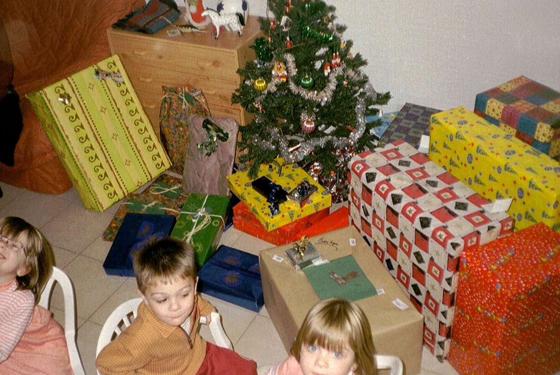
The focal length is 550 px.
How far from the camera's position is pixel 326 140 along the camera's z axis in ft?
10.2

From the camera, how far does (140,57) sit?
360cm

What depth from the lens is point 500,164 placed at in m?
2.34

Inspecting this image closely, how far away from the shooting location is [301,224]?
124 inches

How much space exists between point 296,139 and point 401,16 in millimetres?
963

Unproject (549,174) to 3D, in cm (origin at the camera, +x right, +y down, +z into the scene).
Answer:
(110, -5, 224)

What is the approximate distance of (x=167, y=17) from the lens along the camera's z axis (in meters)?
3.59

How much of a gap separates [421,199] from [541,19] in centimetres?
128

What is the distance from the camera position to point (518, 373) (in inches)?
89.0

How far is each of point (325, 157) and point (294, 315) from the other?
112cm

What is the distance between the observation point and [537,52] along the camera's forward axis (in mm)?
2963

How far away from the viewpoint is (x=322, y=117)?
10.1 ft

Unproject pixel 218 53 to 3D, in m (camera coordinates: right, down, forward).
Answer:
(-0.37, -0.81, 3.27)

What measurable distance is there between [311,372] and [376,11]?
2325mm

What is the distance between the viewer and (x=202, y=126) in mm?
3443

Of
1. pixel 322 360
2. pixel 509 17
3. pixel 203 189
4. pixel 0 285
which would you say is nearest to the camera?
pixel 322 360

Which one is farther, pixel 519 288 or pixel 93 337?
pixel 93 337

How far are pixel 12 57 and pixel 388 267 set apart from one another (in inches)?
125

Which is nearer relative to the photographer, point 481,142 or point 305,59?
point 481,142

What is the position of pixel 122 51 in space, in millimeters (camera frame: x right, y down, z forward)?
(-1061, -917, 3646)

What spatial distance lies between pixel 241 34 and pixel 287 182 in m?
0.96

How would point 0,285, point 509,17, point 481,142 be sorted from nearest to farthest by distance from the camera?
point 0,285
point 481,142
point 509,17

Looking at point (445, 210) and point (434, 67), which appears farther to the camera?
point (434, 67)
